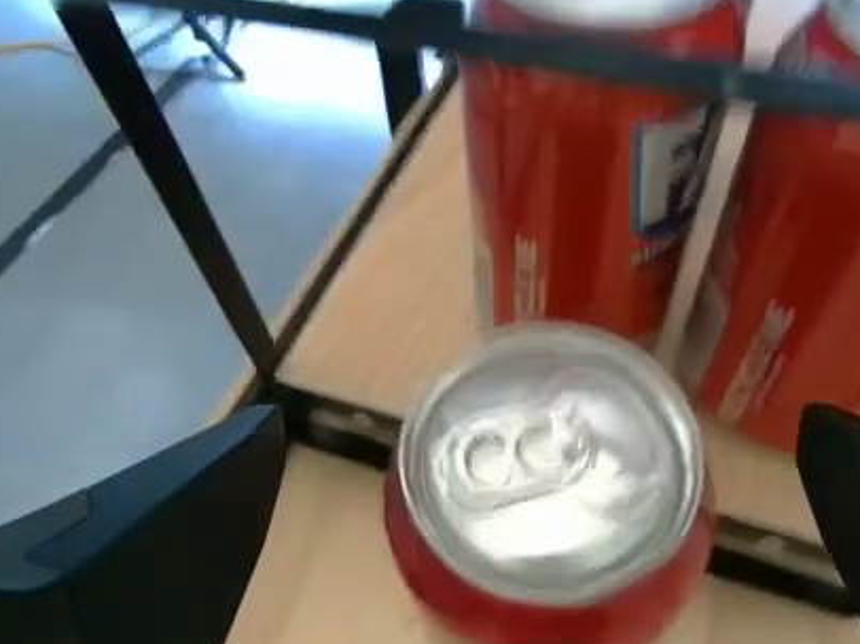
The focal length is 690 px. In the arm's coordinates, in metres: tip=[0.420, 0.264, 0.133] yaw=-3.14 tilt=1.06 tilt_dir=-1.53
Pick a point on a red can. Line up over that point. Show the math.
Red can: at (549, 481)
Spot straight below the gripper: (528, 480)
Error right in the image ~ 0.004 m
Error up in the image ~ -0.001 m
Image right, in the arm's axes = (cos(yaw), sin(yaw)) = (cos(-3.14), sin(-3.14)) = (-1.000, -0.002)
Image up, in the arm's axes = (-sin(yaw), cos(yaw)) = (0.002, -1.000)
Move = error right * image right + error up * image up = 0.004 * (-1.000, -0.002) + (-0.001) * (0.002, -1.000) = (-0.004, 0.001) m
Target = tip + move = (0.420, 0.264) + (-0.004, 0.001) = (0.416, 0.265) m
Length of the move = sqrt((-0.004)**2 + 0.001**2) = 0.004 m
Lined up before the move (within 0.02 m)? 0.004 < 0.02, so yes
